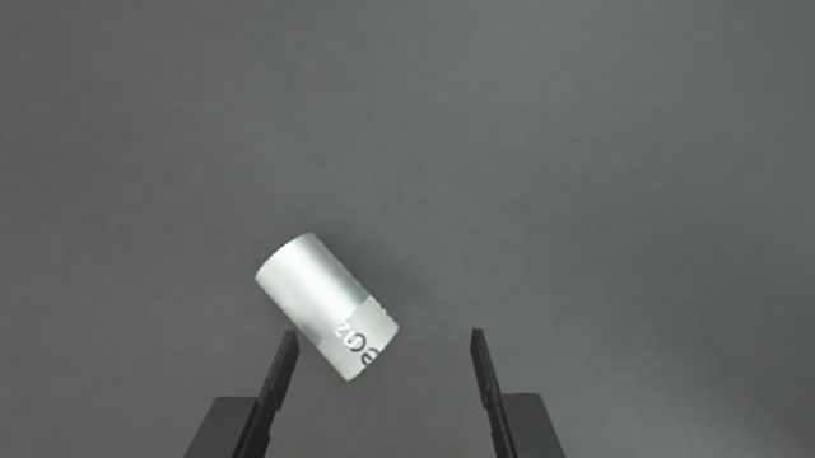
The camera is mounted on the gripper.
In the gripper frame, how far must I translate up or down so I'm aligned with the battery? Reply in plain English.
That's 1.9 cm up, gripper frame.

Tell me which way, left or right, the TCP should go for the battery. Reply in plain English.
Left!

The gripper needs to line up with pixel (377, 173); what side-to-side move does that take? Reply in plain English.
My estimate is 0.4 cm left.

